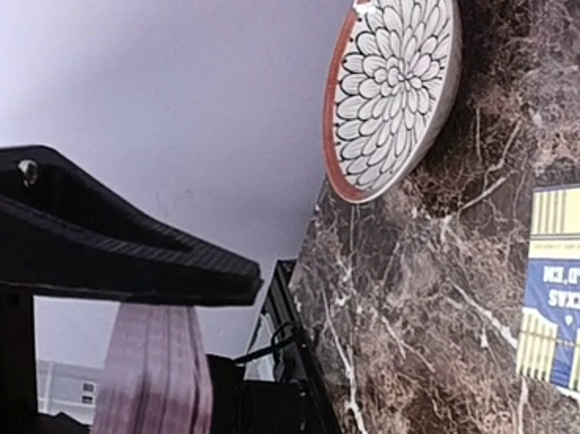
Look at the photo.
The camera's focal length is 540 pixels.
| the point at (532, 304) camera depth | 23.8 centimeters |
| depth of the point at (398, 151) | 40.9 centimeters |
| nearer item, the point at (549, 11) vs the point at (488, 131) | the point at (549, 11) |
| measured depth of the point at (560, 137) | 26.0 centimeters |
| the point at (560, 137) distance from the point at (488, 131) | 6.5 centimeters |
| distance between the point at (398, 151) and the point at (475, 371) | 18.2 centimeters |
| the point at (233, 151) range from camera | 59.2 centimeters |
| spatial distance the point at (532, 304) to the point at (549, 11) | 16.6 centimeters |
